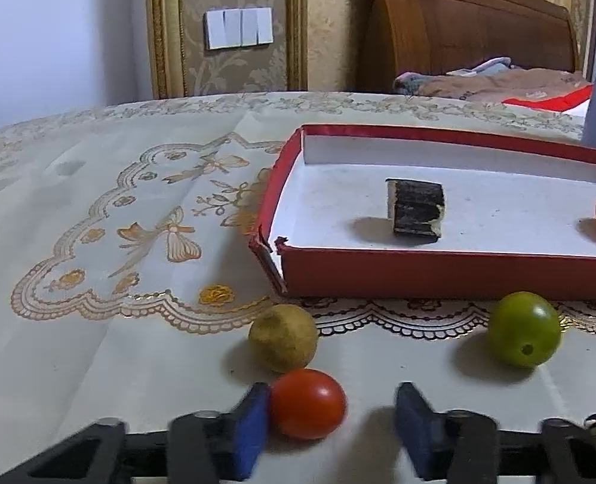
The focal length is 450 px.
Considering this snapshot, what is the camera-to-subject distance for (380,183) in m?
0.348

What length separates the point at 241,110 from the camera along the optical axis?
0.572m

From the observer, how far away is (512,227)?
0.288 m

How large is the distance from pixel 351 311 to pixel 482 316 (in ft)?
0.221

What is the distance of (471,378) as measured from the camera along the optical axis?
17.7 cm

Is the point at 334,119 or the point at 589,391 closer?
the point at 589,391

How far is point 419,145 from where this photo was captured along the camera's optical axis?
1.211ft

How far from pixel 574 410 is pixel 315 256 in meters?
0.136

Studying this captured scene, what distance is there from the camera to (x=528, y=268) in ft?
0.661

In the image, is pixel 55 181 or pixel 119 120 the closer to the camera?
pixel 55 181

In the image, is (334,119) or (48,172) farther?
(334,119)

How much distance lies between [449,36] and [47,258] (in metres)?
1.453

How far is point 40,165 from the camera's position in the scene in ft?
1.456

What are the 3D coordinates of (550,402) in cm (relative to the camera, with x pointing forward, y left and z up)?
(16.0, -10.7, -6.7)

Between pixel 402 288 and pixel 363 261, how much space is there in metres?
0.027

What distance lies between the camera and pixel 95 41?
0.836 meters

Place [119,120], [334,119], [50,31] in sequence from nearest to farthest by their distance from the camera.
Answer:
[334,119], [119,120], [50,31]

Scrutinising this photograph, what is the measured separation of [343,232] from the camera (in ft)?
0.927

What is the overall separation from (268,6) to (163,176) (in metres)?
0.786

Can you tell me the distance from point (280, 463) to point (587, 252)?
0.242 metres

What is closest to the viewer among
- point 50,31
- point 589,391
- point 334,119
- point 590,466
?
point 590,466

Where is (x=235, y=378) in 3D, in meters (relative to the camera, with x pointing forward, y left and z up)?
(0.182, 0.027, -0.057)

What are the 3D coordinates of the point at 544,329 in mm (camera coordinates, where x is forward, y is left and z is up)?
(166, -104, -35)
